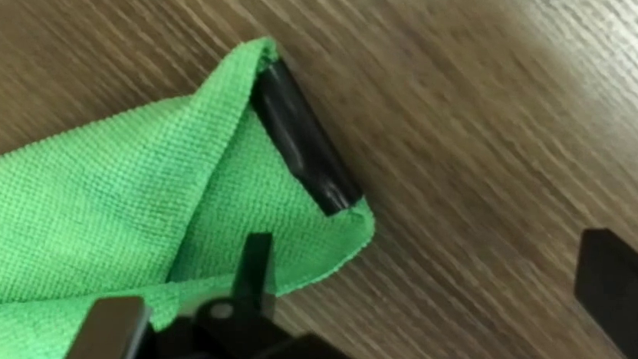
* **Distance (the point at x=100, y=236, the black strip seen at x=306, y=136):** 7.3 centimeters
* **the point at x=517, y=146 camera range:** 17.3 centimeters
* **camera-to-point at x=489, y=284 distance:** 18.5 centimeters
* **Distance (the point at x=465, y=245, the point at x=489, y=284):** 1.6 centimeters
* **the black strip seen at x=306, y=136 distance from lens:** 17.2 centimeters
